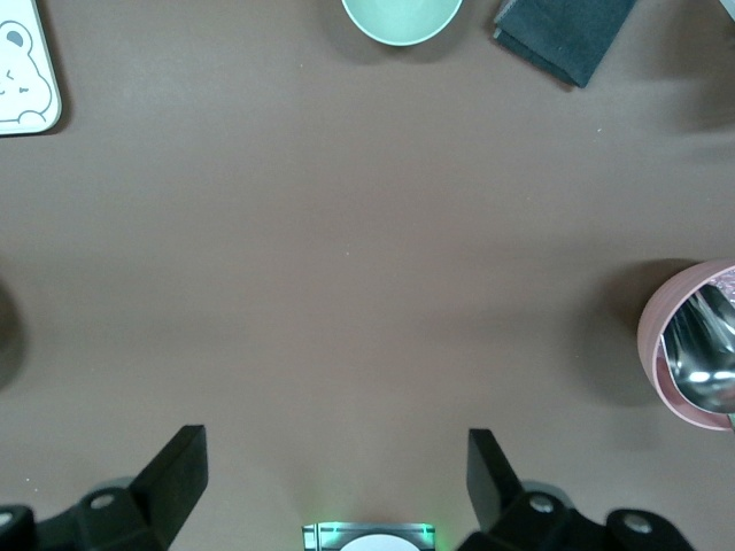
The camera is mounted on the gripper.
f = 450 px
1. how much to move the arm left or right and up or down so it lines up with the green bowl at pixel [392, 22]
[cm] Answer in JSON. Use signs: + is right and down.
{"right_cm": 3.6, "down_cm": -28.5}
2. What forward distance along the approach axis separates the fingertips from the green bowl (cm)? Answer in JSON.
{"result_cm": 32.3}
